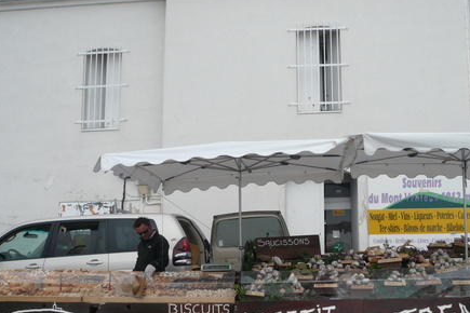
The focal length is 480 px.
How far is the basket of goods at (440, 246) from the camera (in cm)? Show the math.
Edge pixels: (427, 246), (451, 246)
Physical span ≈ 37.2 cm
Span in the image = 451 − 427 = 24 px
Distance from the camera = focal length × physical span ÷ span in the image = 480 × 37.2 ÷ 24 = 744.0 cm
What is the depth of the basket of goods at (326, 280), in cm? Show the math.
Edge pixels: (326, 265), (326, 296)
Physical span ≈ 33.3 cm
Span in the image = 296 − 265 = 31 px
Distance from the camera = focal length × physical span ÷ span in the image = 480 × 33.3 ÷ 31 = 515.6 cm
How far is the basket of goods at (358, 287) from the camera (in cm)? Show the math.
Edge pixels: (346, 287), (374, 287)
Physical span ≈ 29.8 cm
Span in the image = 374 − 346 = 28 px
Distance from the camera = focal length × physical span ÷ span in the image = 480 × 29.8 ÷ 28 = 510.9 cm
